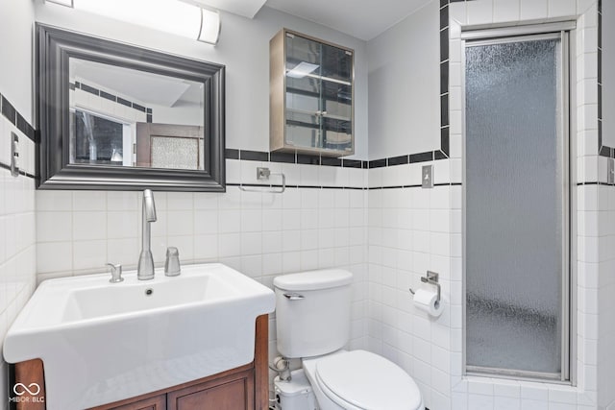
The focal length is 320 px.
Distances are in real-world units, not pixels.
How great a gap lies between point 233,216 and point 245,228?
0.09 meters

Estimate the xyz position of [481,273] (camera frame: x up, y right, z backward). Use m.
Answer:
(-0.35, 0.89, -1.63)

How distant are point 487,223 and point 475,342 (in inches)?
24.1

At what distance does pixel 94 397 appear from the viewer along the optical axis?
83cm

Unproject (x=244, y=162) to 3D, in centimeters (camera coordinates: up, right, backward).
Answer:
(22, -33, -167)

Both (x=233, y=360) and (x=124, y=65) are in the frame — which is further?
(x=124, y=65)

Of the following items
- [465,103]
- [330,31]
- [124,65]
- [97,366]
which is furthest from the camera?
[330,31]

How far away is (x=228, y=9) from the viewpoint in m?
1.59

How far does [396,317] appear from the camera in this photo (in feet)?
6.31

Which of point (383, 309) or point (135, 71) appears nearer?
point (135, 71)

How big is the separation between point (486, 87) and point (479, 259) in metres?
0.87

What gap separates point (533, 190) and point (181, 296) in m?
1.69

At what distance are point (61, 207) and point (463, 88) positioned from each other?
6.21ft

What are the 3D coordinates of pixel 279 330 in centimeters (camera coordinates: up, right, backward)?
(-65, -15, -165)

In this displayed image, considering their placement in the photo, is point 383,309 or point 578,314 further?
point 383,309

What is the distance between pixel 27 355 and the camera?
2.44 ft

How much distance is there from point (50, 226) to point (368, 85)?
188cm

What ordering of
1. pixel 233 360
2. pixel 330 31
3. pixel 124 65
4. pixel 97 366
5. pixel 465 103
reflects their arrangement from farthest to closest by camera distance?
1. pixel 330 31
2. pixel 465 103
3. pixel 124 65
4. pixel 233 360
5. pixel 97 366

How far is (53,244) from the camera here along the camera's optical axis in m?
1.25

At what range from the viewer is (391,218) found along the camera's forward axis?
1965mm

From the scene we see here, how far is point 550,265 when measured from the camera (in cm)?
154

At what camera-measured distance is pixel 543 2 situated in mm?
1483

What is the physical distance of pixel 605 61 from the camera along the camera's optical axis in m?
1.51
